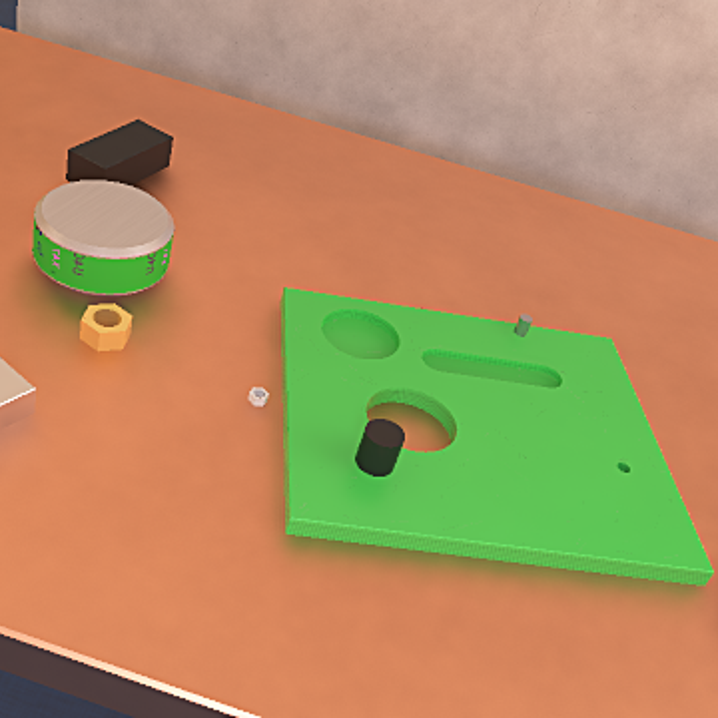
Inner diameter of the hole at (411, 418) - 5 cm
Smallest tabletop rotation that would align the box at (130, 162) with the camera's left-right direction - 61°
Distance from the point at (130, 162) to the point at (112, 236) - 12 cm
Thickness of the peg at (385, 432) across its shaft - 2 cm
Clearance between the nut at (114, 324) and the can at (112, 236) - 2 cm
